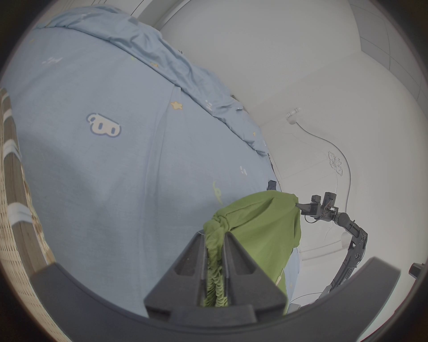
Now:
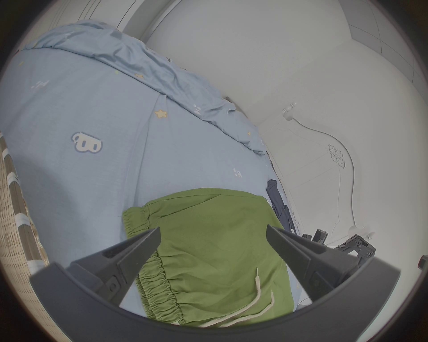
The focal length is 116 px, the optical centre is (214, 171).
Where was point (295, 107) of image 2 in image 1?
[299, 112]
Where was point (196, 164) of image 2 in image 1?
[209, 158]
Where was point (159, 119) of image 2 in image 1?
[176, 110]
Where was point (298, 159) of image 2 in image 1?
[298, 163]
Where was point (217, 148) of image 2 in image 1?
[226, 145]
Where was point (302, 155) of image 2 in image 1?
[302, 159]
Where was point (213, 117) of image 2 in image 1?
[223, 114]
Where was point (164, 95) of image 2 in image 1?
[179, 88]
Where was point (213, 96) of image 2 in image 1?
[223, 93]
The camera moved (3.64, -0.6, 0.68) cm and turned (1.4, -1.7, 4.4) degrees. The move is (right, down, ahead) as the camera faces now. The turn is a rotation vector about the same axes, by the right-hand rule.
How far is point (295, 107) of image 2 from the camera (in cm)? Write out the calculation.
Same point in image 1: (299, 112)
Lens distortion: too large to triangulate
Depth ~ 98.7 cm
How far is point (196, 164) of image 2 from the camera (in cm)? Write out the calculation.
Same point in image 1: (209, 158)
Lens distortion: small
Without the rotation = (209, 158) rotated by (-1.4, 1.7, -4.4) degrees = (212, 161)
Shift in x = 212 - 196 = 16 px
Pixels from centre = 212 - 214 = -2 px
Depth = (focal length * move right - pixels from centre * move ahead) / shift = (116 * 3.64 - (-2) * 0.68) / 16 = (422.24 - (-1.36)) / 16 = 423.6 / 16 = 26.5 cm
